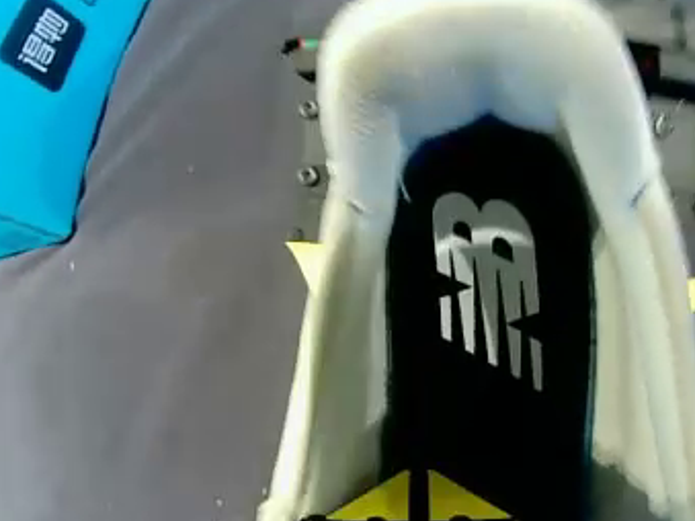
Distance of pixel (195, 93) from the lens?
0.222m
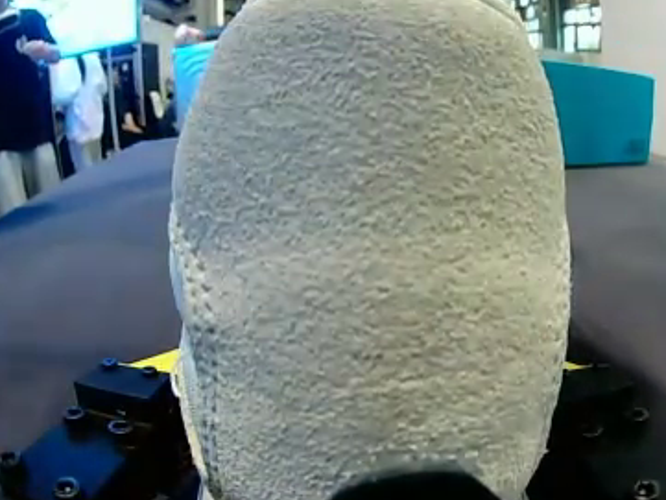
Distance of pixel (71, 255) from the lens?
0.262m
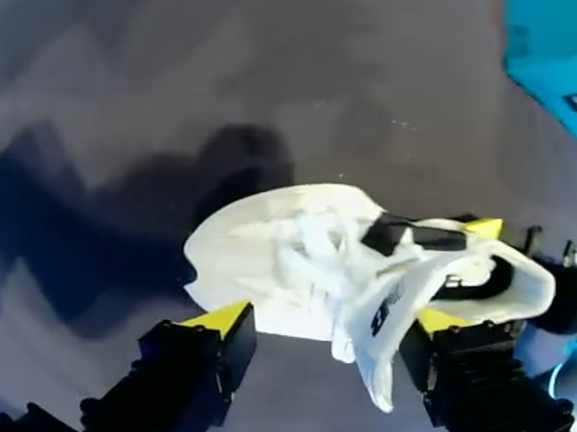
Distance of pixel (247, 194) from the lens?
0.225m
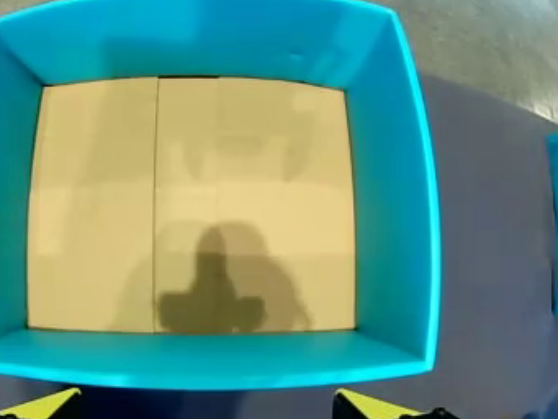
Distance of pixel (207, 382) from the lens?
0.191m
